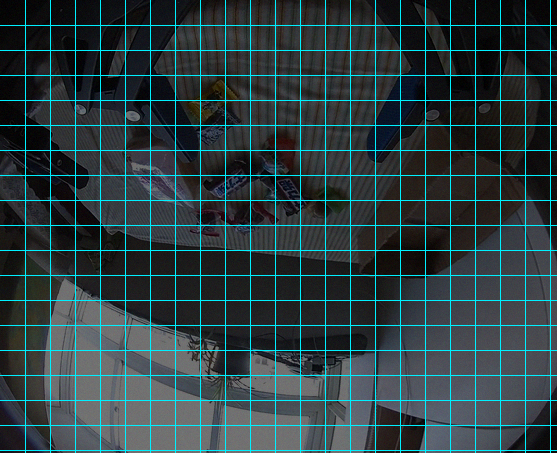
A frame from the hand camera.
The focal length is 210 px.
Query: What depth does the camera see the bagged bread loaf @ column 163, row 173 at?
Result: 0.213 m
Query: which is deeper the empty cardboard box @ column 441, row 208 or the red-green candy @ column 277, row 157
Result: The empty cardboard box
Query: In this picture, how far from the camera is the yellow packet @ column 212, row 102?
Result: 0.172 m
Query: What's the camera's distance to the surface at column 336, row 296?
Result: 0.706 m
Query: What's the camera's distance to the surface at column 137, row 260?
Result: 0.774 m
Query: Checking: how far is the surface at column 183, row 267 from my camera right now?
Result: 0.758 m
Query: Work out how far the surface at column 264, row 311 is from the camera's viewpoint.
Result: 0.674 m
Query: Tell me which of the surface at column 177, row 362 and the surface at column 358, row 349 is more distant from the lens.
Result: The surface at column 177, row 362
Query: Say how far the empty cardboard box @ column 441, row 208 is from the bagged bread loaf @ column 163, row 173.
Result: 0.380 m
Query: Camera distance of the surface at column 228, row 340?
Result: 0.618 m
